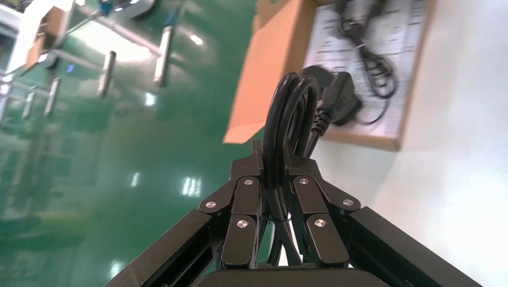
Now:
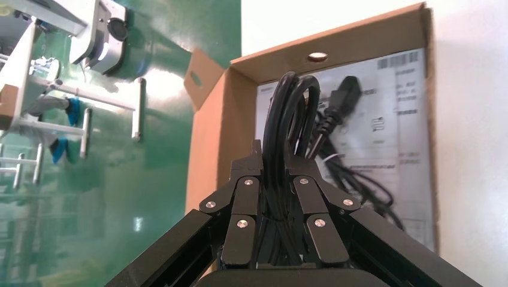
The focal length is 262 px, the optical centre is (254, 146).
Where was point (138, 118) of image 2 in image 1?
[162, 63]
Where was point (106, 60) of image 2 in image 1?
[139, 4]
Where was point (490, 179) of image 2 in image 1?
[451, 59]
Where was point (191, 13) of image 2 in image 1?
out of view
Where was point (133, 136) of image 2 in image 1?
[156, 80]
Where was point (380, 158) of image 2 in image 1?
[392, 49]
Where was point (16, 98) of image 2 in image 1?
[61, 20]
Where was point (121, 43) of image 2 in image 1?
out of view
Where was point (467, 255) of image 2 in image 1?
[430, 98]
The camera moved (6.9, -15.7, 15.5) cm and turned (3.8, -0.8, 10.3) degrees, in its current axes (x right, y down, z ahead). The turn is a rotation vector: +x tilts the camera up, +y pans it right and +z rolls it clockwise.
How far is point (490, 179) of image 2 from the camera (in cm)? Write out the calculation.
Match in image 1: (451, 59)
Lens distortion: small
Without the rotation = (451, 59) rotated by (-3.8, 0.8, -10.3) degrees = (435, 44)
Disparity in y = 44 − 179 = -135 px
Pixels from centre = 44 − 146 = -102 px
Depth = (focal length × move down − pixels from centre × move ahead) / disparity = (262 × (-15.7) − (-102) × 15.5) / (-135) = (-4113.4 − (-1581)) / (-135) = -2532.4 / (-135) = 18.8 cm
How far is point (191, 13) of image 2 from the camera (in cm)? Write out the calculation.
Match in image 1: out of view, so can't triangulate
Depth ≈ 179.1 cm
